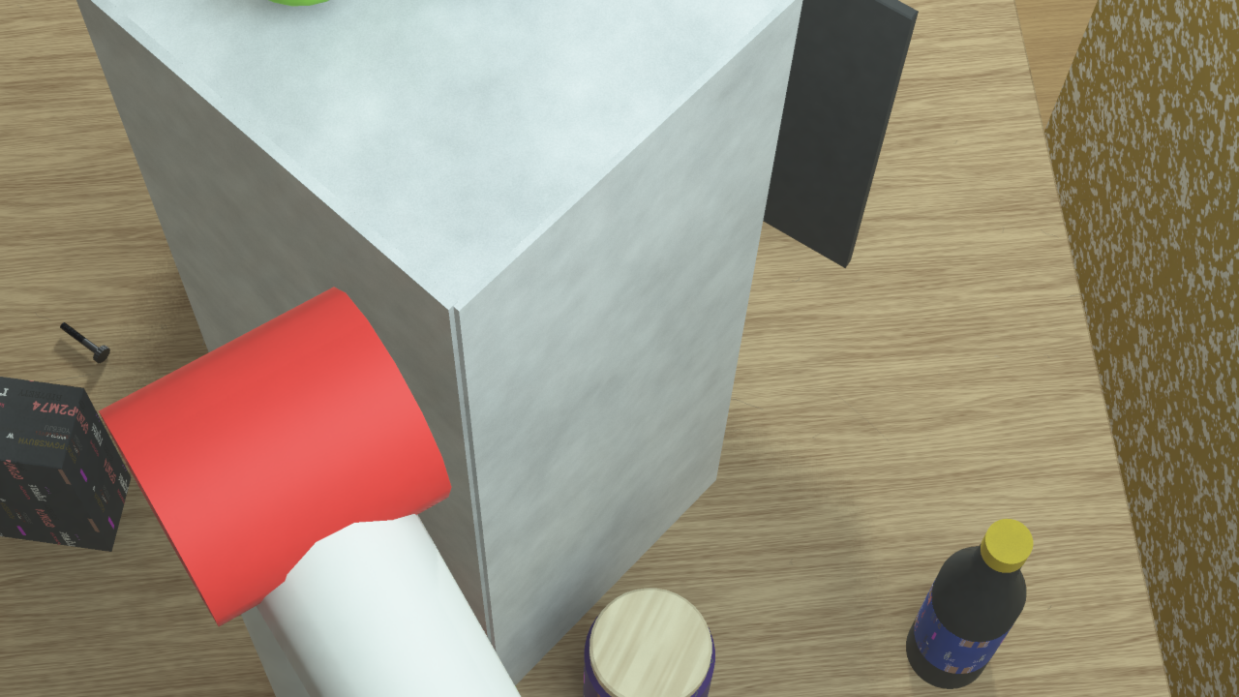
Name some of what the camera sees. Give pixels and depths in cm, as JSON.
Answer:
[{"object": "bolt", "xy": [97, 350], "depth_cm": 154.8}]

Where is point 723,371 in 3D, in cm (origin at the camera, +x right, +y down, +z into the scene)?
(6.8, 1.5, 132.6)

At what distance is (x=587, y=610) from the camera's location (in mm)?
1479

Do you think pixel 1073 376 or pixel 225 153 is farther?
pixel 1073 376

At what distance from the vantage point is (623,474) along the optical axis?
1.301m

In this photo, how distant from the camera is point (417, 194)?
0.909m

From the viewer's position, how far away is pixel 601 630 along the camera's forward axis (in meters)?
1.331

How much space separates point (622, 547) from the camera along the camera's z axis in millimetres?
1435

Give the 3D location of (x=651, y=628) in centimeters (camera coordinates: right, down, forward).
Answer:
(2.1, 18.4, 133.3)

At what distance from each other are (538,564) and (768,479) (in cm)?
30.0

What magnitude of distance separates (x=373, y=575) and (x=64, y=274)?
3.181ft

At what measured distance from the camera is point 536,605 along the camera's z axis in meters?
1.350

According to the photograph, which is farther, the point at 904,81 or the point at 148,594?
the point at 904,81

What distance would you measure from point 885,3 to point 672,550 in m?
0.469

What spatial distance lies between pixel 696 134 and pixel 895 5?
30.3 centimetres

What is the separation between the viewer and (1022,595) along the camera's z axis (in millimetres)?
1339

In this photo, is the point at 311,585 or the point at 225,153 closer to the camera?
the point at 311,585

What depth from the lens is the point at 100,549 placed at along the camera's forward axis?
1.492m
